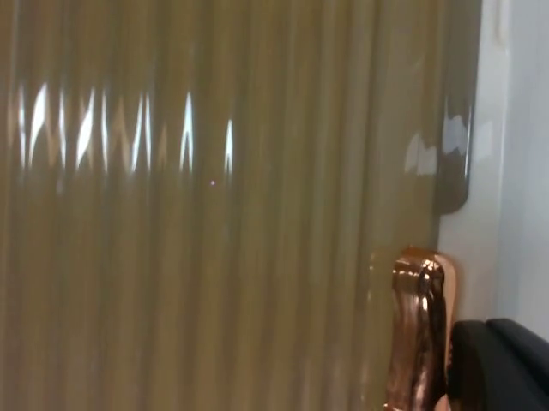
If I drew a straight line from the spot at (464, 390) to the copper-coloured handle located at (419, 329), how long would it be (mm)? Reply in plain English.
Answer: I get 20 mm.
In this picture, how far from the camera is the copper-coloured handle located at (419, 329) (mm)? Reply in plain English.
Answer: 127 mm or so.
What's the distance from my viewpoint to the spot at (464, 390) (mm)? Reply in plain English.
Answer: Approximately 109 mm.
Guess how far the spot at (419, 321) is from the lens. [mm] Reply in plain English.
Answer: Somewhere near 128 mm.
